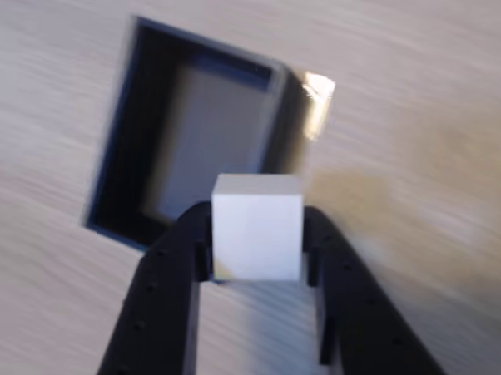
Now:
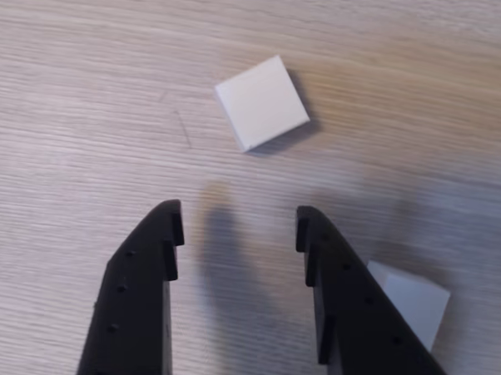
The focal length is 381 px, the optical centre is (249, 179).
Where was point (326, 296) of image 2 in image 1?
on the gripper
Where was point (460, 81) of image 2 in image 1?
out of view
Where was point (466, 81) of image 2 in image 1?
out of view
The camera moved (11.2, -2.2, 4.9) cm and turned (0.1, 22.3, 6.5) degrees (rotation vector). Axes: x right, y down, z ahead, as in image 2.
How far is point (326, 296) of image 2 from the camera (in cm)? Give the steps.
In image 1: it moves with the camera, so can't triangulate
Depth ≈ 8.4 cm
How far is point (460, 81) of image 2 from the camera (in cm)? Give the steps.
In image 1: out of view, so can't triangulate
Depth ≈ 15.5 cm
